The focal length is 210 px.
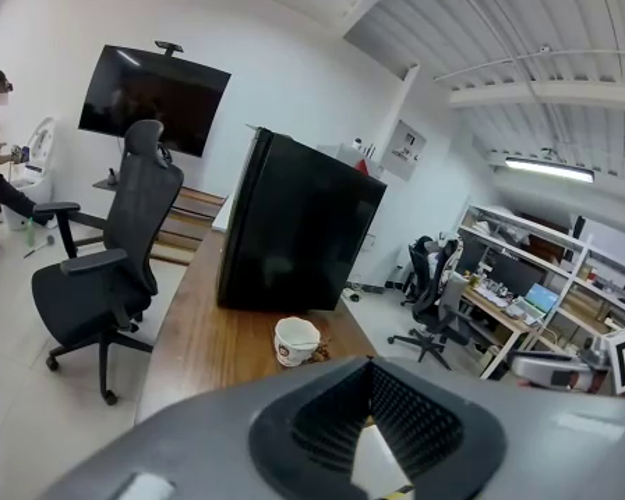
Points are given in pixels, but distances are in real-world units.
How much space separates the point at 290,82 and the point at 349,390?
2413 mm

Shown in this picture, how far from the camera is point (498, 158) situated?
2.510 m

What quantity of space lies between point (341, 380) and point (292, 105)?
233.2 cm

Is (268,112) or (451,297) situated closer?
(451,297)

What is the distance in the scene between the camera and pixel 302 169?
0.499 metres

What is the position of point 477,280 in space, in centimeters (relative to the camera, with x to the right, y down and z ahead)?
(183.7, 34.9, 188.5)

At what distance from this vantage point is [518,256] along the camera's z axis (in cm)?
209.2

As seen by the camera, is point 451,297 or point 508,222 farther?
point 508,222

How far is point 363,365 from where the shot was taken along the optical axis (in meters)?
0.093

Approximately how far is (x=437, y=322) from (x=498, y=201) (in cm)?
351.4

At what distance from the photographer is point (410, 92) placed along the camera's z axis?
6.167 feet

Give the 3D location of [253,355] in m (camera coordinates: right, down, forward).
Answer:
(-0.147, 0.246, 0.472)

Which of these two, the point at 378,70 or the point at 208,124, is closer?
the point at 208,124

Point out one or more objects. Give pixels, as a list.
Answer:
- cup (293,341)

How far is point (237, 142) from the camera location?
190.2 cm

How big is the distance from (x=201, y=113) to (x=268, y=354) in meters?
1.821

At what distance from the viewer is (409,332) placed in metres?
2.042

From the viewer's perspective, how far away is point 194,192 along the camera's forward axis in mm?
1933
